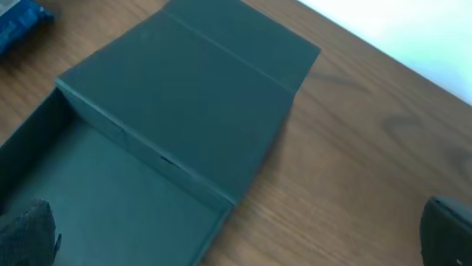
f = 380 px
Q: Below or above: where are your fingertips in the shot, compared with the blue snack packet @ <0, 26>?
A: Below.
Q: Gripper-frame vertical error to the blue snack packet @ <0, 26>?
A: 0.039 m down.
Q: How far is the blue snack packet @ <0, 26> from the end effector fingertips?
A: 0.429 m.
